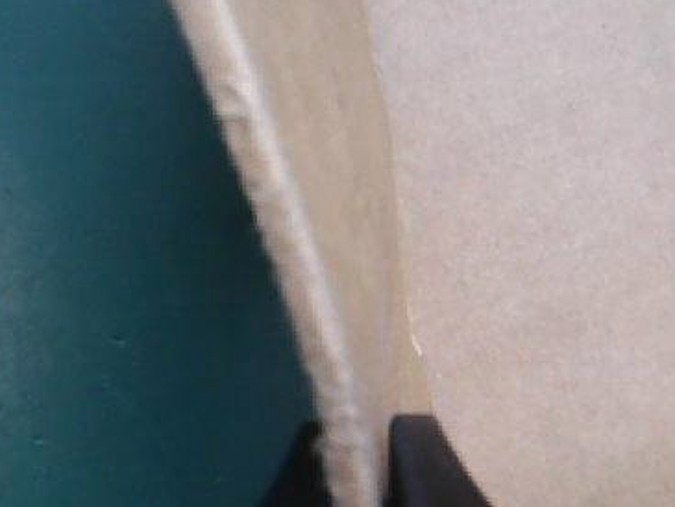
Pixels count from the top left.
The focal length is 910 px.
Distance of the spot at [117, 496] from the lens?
~0.209 m

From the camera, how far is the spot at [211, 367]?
~0.201 m

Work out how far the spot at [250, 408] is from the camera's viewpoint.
~0.204 m

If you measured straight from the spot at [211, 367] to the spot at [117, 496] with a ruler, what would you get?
~0.038 m

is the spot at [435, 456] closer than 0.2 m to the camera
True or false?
True

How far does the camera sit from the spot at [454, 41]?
~0.182 m

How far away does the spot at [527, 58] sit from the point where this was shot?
~0.184 m

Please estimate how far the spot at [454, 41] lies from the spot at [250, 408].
~0.090 m

